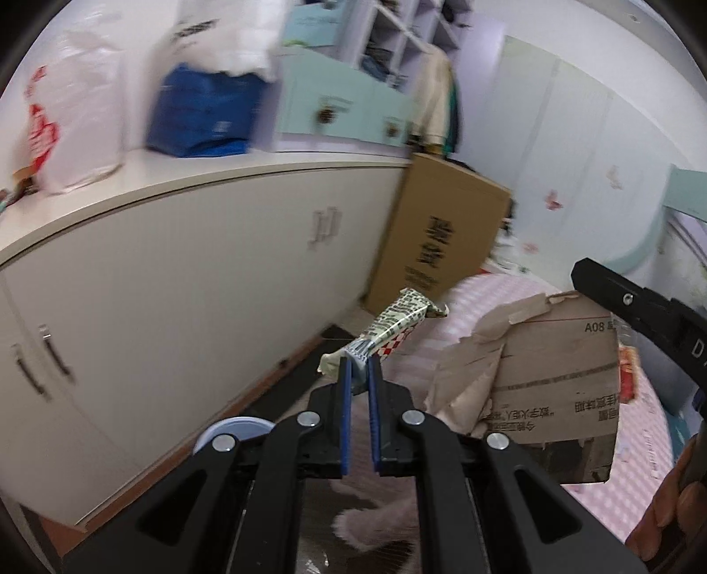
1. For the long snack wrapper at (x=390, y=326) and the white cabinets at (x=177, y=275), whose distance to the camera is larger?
The white cabinets
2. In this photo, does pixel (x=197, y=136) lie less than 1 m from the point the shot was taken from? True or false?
True
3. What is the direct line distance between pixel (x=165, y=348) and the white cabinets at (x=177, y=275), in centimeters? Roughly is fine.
17 cm
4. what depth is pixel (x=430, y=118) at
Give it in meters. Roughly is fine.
1.06 m
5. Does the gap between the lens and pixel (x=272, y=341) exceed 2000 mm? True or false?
False
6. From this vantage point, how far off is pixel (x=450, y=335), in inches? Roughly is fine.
12 in
